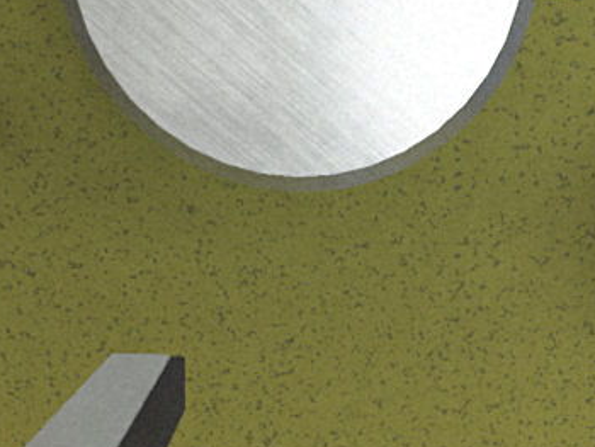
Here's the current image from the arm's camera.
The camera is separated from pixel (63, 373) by 18.9 cm.
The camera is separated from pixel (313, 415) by 18.8 cm.
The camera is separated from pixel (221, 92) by 13.0 cm.
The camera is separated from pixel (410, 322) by 17.9 cm.
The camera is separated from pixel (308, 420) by 18.9 cm.
